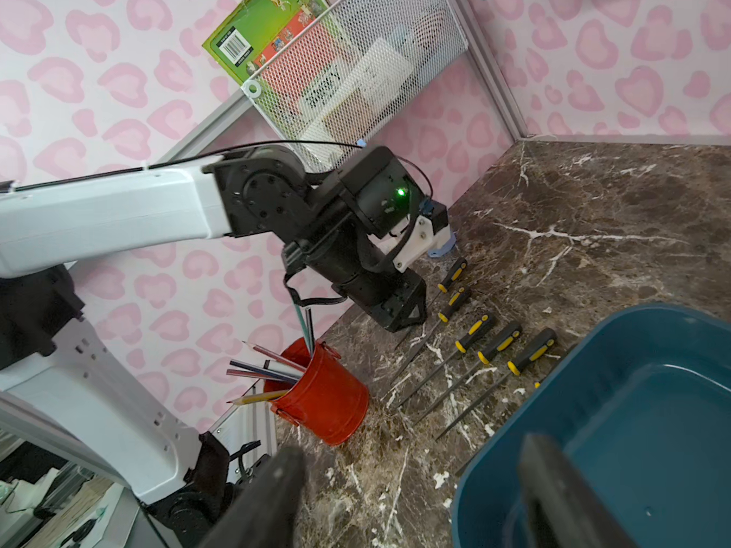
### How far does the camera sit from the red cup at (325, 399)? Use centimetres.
approximately 49.0 cm

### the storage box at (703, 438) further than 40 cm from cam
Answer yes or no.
no

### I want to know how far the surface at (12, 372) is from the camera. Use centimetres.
approximately 34.7 cm

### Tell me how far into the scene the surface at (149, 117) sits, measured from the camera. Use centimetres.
approximately 62.0 cm

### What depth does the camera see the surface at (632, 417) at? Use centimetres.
approximately 29.0 cm

